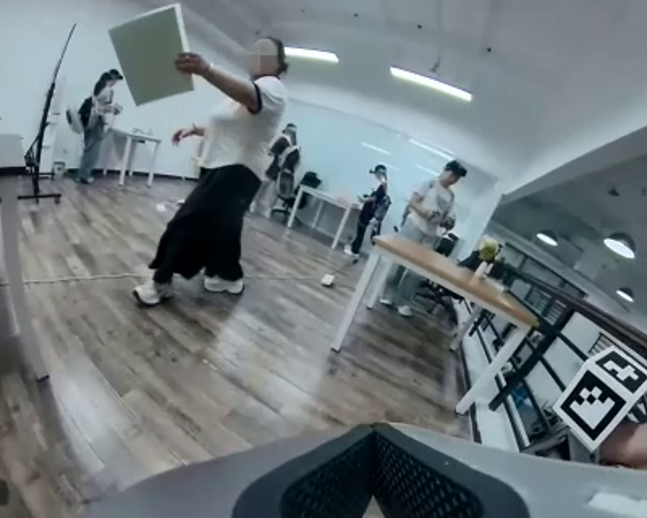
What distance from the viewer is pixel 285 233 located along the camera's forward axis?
12.289 ft

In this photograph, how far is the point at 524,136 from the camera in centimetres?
315.4

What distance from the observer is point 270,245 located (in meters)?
3.01

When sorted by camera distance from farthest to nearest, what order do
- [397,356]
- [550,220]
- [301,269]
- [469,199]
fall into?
1. [550,220]
2. [469,199]
3. [301,269]
4. [397,356]

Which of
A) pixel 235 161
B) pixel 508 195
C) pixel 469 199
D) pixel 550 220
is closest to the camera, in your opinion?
pixel 235 161

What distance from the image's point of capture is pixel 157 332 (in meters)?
1.12

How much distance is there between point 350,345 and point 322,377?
1.381ft

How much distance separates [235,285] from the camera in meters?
1.71

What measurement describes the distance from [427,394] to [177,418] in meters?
1.37

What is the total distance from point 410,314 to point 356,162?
10.908ft

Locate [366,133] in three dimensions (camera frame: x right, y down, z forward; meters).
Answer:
(0.738, -2.417, 4.485)

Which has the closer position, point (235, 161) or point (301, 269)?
point (235, 161)

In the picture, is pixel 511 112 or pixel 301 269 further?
pixel 511 112

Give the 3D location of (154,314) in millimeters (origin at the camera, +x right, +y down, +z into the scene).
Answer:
(-929, 269, 1227)

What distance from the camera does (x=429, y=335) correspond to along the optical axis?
7.031ft

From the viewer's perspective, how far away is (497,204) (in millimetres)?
3671

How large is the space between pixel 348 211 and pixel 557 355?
6.91 meters

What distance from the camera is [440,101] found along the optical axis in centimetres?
374.4

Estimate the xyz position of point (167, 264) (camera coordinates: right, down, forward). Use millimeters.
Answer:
(-904, 10, 1359)

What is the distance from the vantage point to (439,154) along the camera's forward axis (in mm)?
3962

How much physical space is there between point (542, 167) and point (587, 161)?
1.12m

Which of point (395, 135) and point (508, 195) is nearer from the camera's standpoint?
point (508, 195)

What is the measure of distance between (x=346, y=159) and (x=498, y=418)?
4.73 meters
